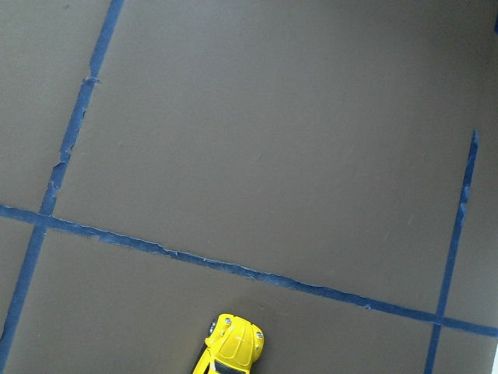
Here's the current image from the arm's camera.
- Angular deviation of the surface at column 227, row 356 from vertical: 69°
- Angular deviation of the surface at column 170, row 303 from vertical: 90°
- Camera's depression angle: 78°
